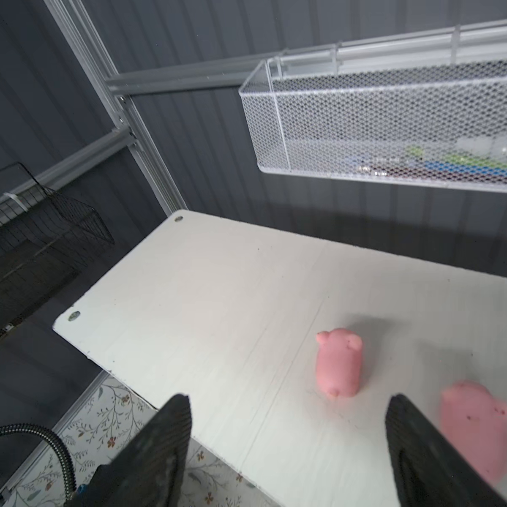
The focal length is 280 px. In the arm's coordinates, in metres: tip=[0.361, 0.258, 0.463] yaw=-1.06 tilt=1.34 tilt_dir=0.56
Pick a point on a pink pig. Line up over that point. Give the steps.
Pink pig: pixel (474, 418)
Going straight down, the gripper lands at: (323, 489)
Error right in the image ≈ 0.083 m
Error up in the image ≈ 0.018 m
Image right, in the arm's axes = (cos(yaw), sin(yaw)) = (cos(-1.06), sin(-1.06)) = (0.489, -0.872)
Image up, in the arm's axes = (-sin(yaw), cos(yaw)) = (0.872, 0.489)
Move = error right × image right + error up × image up = 0.083 × (0.489, -0.872) + 0.018 × (0.872, 0.489) = (0.056, -0.064) m
New position = tip + move = (0.361, 0.258) + (0.056, -0.064) = (0.417, 0.194) m
Distance to move = √(0.056² + (-0.064)²) = 0.085 m
Lined up already (within 0.02 m)? 0.085 ≥ 0.02, so no
